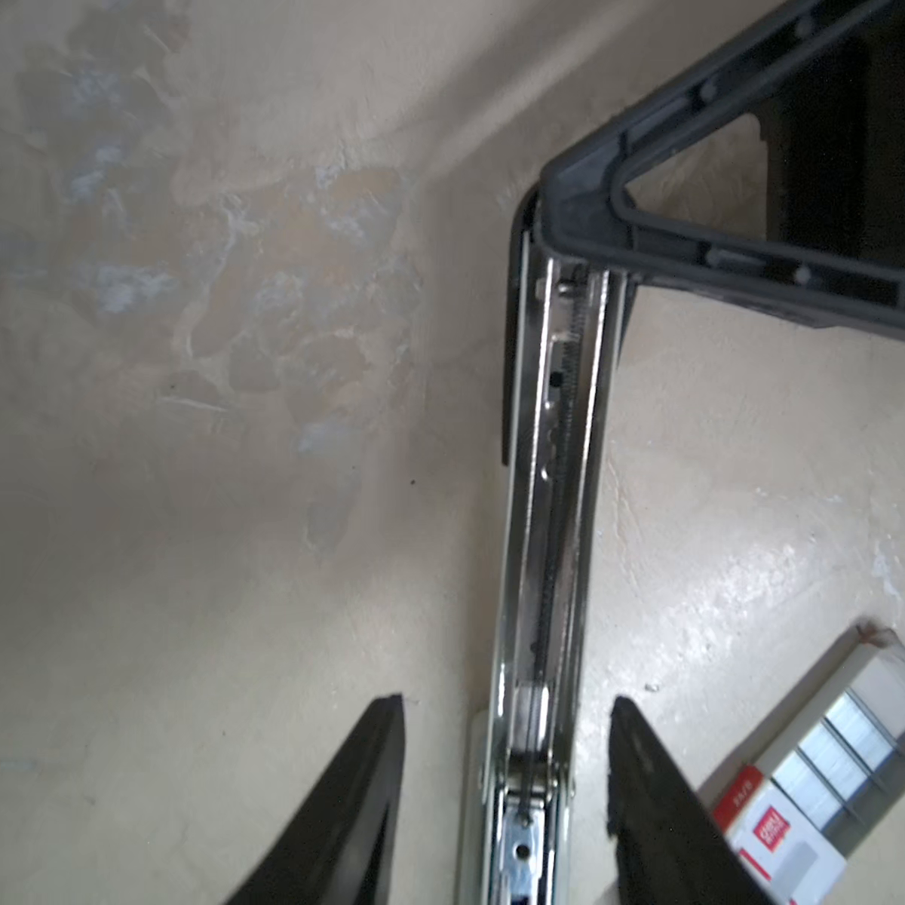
[request] If a plan requires the staples at 832,753 to be left of the gripper in the camera view, is that requirement met?
[reply] no
[request] If the gripper slid straight sideways into the staples at 832,753, which side of the staples at 832,753, as the camera sees it, would not take the hit, left or right?
[reply] right
